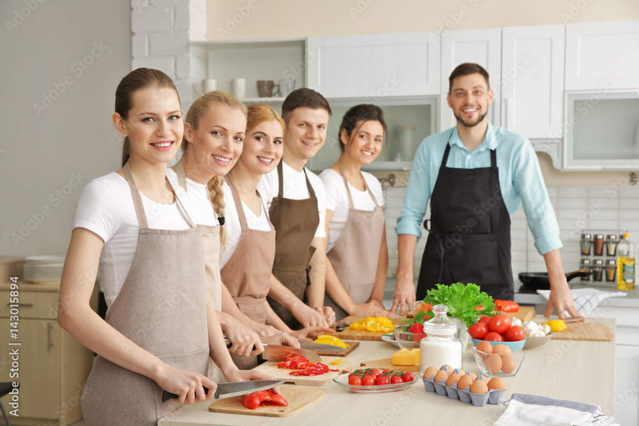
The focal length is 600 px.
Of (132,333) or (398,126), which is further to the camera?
(398,126)

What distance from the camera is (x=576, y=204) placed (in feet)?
12.3

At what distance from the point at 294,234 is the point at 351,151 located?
1.99ft

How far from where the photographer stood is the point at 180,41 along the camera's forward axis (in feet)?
12.5

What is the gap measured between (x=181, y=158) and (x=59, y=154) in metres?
2.68

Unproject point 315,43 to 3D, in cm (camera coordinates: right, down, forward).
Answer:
(-2, -103, 362)

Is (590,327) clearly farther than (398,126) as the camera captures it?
No

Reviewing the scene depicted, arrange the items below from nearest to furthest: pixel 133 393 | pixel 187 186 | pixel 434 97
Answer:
pixel 133 393 → pixel 187 186 → pixel 434 97

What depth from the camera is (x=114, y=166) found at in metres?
4.09

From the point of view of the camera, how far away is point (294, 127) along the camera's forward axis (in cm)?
249

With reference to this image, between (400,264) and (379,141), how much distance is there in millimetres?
617

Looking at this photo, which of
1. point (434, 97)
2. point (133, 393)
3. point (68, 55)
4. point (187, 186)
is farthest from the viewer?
point (68, 55)

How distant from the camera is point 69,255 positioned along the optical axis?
1.26 meters

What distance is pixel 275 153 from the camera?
2.15 meters

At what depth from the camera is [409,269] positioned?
2562 millimetres

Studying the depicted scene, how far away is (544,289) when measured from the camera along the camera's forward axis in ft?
11.1

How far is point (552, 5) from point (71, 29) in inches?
125

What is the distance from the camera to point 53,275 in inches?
145

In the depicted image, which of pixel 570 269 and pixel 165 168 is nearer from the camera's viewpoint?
pixel 165 168

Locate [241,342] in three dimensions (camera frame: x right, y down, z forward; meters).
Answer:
(-0.21, 0.36, 1.64)

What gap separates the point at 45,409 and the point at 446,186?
8.97 feet

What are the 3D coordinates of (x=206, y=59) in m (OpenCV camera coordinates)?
(-0.78, -1.05, 4.08)

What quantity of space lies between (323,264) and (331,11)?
83.3 inches
